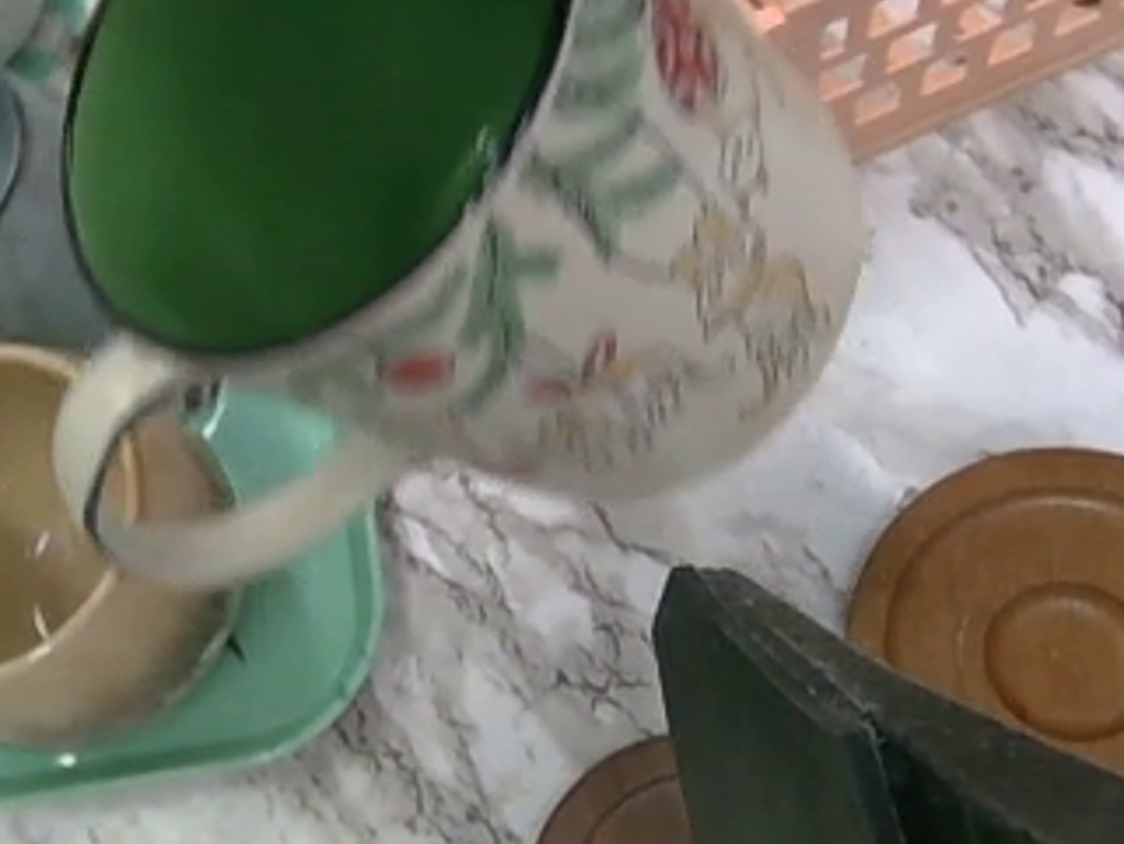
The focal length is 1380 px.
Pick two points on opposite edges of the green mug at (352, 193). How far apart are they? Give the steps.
Physical size ≈ 13.6 cm
Edge pixels: (71, 229), (835, 133)
Size in the image = √((835 − 71)² + (229 − 133)²) = 770 px
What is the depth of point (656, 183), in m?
0.204
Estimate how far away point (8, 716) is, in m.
0.328
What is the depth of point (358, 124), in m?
0.269
